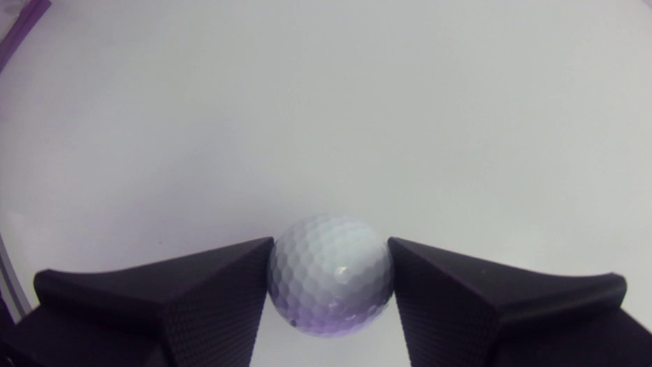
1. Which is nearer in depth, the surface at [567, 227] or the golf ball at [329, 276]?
The golf ball at [329, 276] is nearer.
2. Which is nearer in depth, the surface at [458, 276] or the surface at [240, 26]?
The surface at [458, 276] is nearer.
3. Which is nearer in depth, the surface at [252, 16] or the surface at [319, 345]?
The surface at [319, 345] is nearer.
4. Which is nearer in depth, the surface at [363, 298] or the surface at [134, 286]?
The surface at [134, 286] is nearer.
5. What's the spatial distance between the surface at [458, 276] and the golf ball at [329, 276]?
Straight line: 1.8 in.
